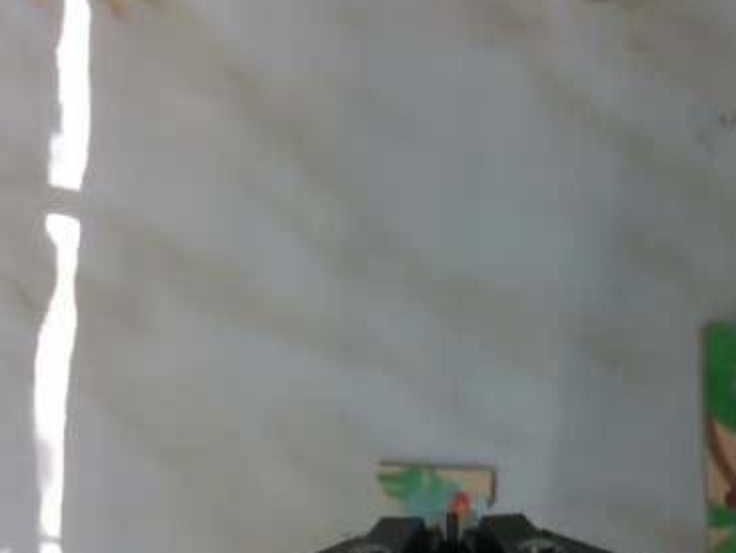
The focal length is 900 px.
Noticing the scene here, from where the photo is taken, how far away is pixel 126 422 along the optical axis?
334 millimetres

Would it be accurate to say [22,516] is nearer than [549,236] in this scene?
No

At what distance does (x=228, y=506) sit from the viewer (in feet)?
1.079

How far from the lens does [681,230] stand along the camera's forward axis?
304mm

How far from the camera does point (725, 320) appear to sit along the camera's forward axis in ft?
0.991

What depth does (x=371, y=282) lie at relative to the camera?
321mm

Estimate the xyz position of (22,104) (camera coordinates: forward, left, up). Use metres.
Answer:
(0.340, 0.122, 0.061)

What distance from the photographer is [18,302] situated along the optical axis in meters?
0.340

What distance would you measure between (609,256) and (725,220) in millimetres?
42

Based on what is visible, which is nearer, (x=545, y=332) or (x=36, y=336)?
(x=545, y=332)

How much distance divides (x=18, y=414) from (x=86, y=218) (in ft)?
0.243

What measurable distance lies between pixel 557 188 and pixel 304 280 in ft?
0.313

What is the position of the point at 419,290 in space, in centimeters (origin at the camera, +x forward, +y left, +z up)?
(31.8, -1.8, -0.5)

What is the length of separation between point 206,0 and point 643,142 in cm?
16.3

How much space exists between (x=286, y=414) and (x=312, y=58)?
0.414ft

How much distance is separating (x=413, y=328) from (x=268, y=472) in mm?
73

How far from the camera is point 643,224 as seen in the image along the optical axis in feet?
1.005

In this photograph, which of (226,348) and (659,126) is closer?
(659,126)

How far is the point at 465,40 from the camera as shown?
0.316 metres

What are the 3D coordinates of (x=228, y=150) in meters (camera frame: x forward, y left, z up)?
(0.329, 0.049, 0.045)

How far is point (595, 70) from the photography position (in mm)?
309
